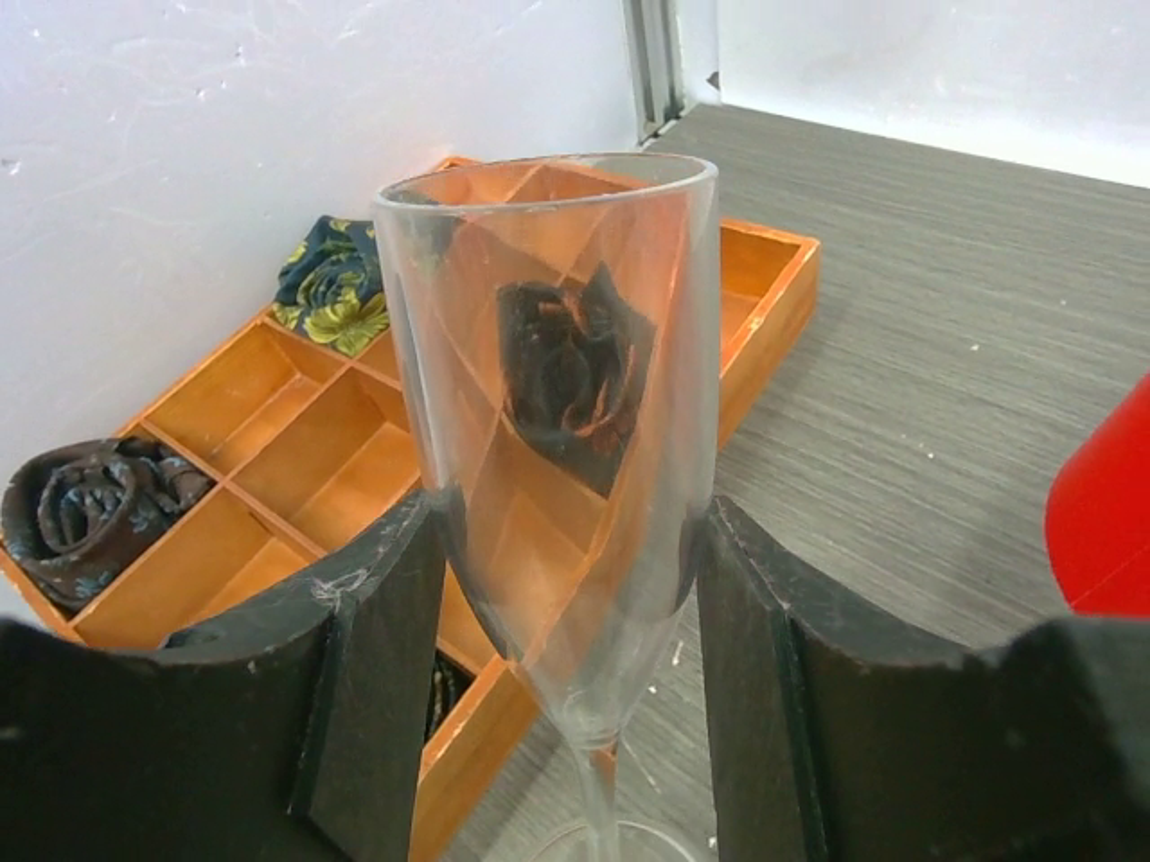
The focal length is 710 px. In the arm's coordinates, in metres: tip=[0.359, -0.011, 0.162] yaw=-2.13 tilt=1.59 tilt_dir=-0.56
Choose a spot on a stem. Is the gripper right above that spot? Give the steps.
Stem: pixel (604, 825)
Going straight down, the gripper lands at: (635, 737)
Error right in the image ≈ -0.012 m
Error up in the image ≈ -0.030 m
Image right, in the arm's axes = (cos(yaw), sin(yaw)) = (cos(-2.13), sin(-2.13)) = (-0.531, -0.848)
Image up, in the arm's axes = (-sin(yaw), cos(yaw)) = (0.848, -0.531)
Move = error right × image right + error up × image up = -0.012 × (-0.531, -0.848) + (-0.030) × (0.848, -0.531) = (-0.019, 0.026) m
New position = tip + move = (0.359, -0.011) + (-0.019, 0.026) = (0.340, 0.015) m
Distance to move = √((-0.019)² + 0.026²) = 0.032 m
Lined up (within 0.02 m)? 0.032 ≥ 0.02, so no
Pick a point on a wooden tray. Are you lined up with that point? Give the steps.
Wooden tray: pixel (297, 430)
Going straight down, the gripper lands at: (635, 737)
Error right in the image ≈ -0.154 m
Error up in the image ≈ 0.139 m
Image right, in the arm's axes = (cos(yaw), sin(yaw)) = (cos(-2.13), sin(-2.13)) = (-0.531, -0.848)
Image up, in the arm's axes = (-sin(yaw), cos(yaw)) = (0.848, -0.531)
Move = error right × image right + error up × image up = -0.154 × (-0.531, -0.848) + 0.139 × (0.848, -0.531) = (0.200, 0.057) m
New position = tip + move = (0.359, -0.011) + (0.200, 0.057) = (0.559, 0.046) m
Distance to move = √(0.200² + 0.057²) = 0.208 m
Lined up (within 0.02 m)? 0.208 ≥ 0.02, so no
